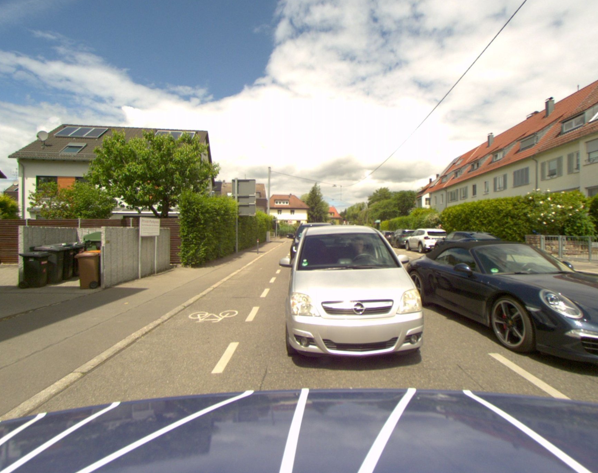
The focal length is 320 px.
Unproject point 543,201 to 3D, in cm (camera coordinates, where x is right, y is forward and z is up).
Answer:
(1275, 1609, 178)

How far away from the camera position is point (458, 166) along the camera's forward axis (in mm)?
47828

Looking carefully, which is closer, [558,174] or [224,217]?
[224,217]

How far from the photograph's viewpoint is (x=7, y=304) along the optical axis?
723 centimetres

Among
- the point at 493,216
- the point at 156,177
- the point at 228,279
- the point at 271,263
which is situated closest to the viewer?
the point at 228,279

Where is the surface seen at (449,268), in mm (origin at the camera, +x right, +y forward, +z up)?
(2862, 5951, -608)

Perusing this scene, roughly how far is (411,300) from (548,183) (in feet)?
95.0

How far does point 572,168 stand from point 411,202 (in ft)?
92.3

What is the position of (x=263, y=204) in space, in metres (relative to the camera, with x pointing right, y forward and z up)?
(-6.37, 56.71, 5.79)

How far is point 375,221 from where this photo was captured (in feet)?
204

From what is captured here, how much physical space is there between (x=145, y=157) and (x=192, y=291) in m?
6.48

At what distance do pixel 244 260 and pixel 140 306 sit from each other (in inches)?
375

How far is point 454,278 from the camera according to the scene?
4.75 metres

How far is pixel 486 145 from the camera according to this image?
142 feet

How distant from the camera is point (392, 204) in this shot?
51.8 metres

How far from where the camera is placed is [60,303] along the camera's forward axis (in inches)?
289

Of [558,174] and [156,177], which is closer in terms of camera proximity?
[156,177]

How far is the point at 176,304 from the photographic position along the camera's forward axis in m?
7.29

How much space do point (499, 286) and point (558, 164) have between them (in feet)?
88.0

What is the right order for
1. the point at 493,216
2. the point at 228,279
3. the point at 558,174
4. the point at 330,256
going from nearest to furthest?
the point at 330,256 < the point at 228,279 < the point at 493,216 < the point at 558,174

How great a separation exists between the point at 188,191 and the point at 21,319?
28.9 feet

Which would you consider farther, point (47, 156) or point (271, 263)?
point (47, 156)

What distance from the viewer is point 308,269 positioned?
5432 millimetres
